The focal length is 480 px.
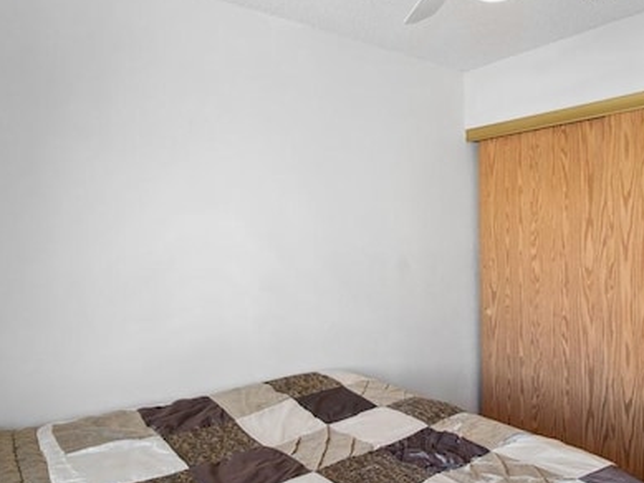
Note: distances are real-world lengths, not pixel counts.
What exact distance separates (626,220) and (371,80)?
1457 mm

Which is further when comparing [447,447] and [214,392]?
[214,392]

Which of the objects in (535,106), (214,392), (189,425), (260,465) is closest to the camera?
(260,465)

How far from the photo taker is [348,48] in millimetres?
2483

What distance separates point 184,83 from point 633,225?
6.89 ft

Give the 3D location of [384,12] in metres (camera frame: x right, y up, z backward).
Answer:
(0.29, 1.04, -2.19)

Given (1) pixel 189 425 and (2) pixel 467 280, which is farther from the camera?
(2) pixel 467 280

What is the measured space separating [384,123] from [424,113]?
32cm

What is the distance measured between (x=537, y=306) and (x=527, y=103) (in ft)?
3.72

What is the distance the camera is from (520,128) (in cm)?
261

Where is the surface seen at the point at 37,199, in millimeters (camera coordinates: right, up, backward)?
(-968, 144, -1753)

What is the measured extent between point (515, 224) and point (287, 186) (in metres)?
1.34

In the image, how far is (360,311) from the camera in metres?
2.52

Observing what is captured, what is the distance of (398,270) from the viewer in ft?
8.72

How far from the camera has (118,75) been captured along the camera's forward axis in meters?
1.90

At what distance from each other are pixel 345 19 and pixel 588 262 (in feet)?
5.52

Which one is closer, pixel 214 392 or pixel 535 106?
pixel 214 392

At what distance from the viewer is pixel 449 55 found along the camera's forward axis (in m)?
2.70

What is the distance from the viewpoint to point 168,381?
1.99 meters

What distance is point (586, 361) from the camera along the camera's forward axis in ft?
7.65

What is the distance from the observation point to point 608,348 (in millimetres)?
2237

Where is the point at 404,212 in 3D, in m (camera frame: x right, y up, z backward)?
(0.48, 0.16, -2.69)

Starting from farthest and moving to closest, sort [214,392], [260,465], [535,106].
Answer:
[535,106] → [214,392] → [260,465]
